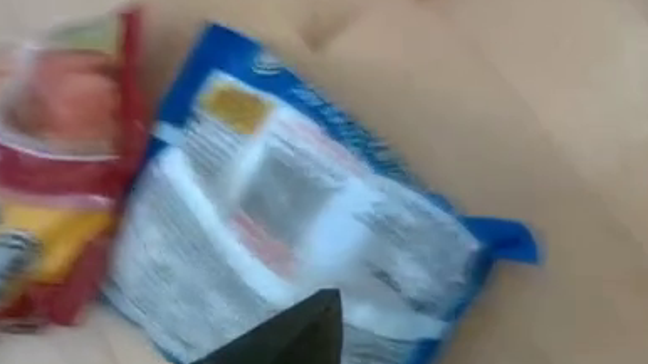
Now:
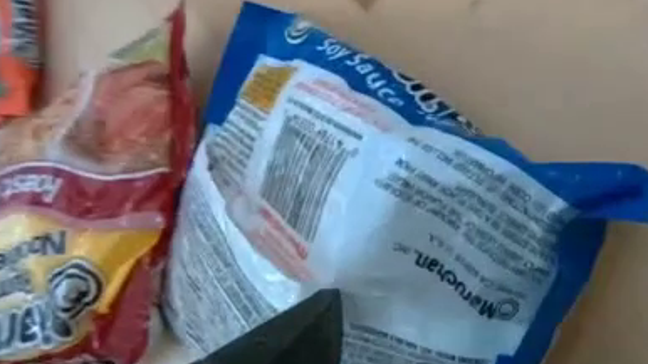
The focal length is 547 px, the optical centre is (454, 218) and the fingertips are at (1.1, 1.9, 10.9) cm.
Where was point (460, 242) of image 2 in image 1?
[408, 263]
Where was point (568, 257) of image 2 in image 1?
[475, 278]
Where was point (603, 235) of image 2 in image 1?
[491, 265]
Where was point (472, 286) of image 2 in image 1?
[411, 292]
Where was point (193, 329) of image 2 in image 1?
[144, 303]
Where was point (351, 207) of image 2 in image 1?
[332, 230]
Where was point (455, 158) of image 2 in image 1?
[412, 207]
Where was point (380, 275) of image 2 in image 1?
[349, 281]
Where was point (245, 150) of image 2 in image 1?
[216, 161]
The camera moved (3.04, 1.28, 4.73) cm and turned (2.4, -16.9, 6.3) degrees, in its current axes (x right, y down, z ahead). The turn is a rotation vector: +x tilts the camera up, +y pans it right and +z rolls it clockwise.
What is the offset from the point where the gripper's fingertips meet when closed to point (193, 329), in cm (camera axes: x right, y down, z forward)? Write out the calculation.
In image 1: (144, 303)
Lens distortion: small
Without the rotation = (144, 303) rotated by (-2.4, 16.9, -6.3) degrees = (340, 338)
Disparity in x = 340 - 193 = 147 px
Pixels from centre = 340 - 454 = -114 px
Depth = (focal length · move right - pixels from centre · move ahead) / disparity = (547 · 3.04 - (-114) · 4.73) / 147 = (1662.88 - (-539.22)) / 147 = 2202.1 / 147 = 15.0 cm
Right of the camera = (x - centre x) · depth / focal length = (193 - 454) · 15.0 / 547 = -7.2 cm
Down from the camera = (y - centre y) · depth / focal length = (329 - 218) · 15.0 / 547 = 3.0 cm
From the fingertips = (right, down, depth) - fingertips = (-7.2, 3.0, 15.0) - (1.1, 1.9, 10.9) = (-8.3, 1.1, 4.1) cm
Between the fingers? no
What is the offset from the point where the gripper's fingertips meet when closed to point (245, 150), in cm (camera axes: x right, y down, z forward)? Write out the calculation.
In image 1: (216, 161)
Lens distortion: small
Without the rotation = (216, 161) rotated by (-2.4, 16.9, -6.3) degrees = (388, 204)
Disparity in x = 388 - 245 = 143 px
Pixels from centre = 388 - 454 = -66 px
Depth = (focal length · move right - pixels from centre · move ahead) / disparity = (547 · 3.04 - (-66) · 4.73) / 143 = (1662.88 - (-312.18)) / 143 = 1975.06 / 143 = 13.8 cm
Right of the camera = (x - centre x) · depth / focal length = (245 - 454) · 13.8 / 547 = -5.3 cm
Down from the camera = (y - centre y) · depth / focal length = (150 - 218) · 13.8 / 547 = -1.7 cm
From the fingertips = (right, down, depth) - fingertips = (-5.3, -1.7, 13.8) - (1.1, 1.9, 10.9) = (-6.4, -3.6, 2.9) cm
Between the fingers? no
